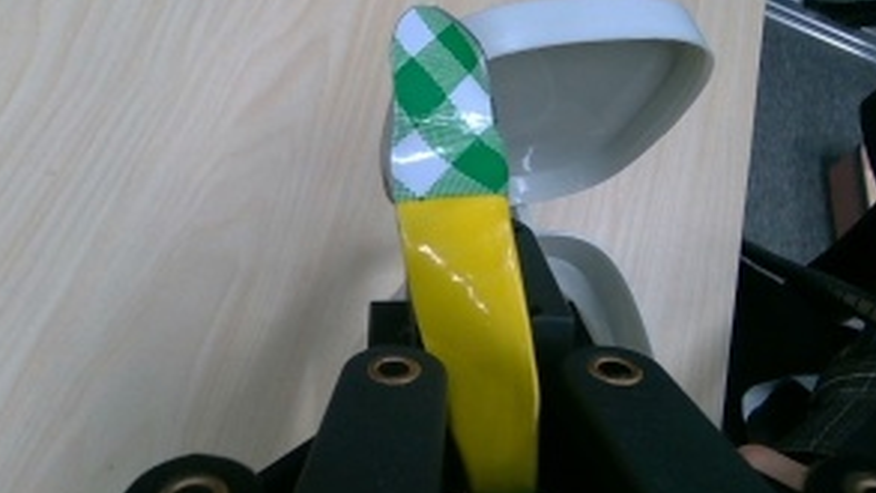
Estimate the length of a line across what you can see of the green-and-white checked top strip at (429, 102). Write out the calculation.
Actual span ≈ 1.3 cm
Opposite edges: (395, 105), (487, 98)
Span in pixels = √((487 − 395)² + (105 − 98)²) = 92 px
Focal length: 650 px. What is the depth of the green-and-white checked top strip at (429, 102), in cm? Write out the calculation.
Depth = focal length × actual span ÷ span in pixels = 650 × 1.3 ÷ 92 = 9.2 cm
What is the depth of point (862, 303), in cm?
28.3
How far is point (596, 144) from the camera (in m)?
0.187
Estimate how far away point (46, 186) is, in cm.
27.8
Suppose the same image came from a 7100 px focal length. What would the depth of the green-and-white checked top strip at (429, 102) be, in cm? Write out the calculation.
Depth = focal length × actual span ÷ span in pixels = 7100 × 1.3 ÷ 92 = 100.3 cm
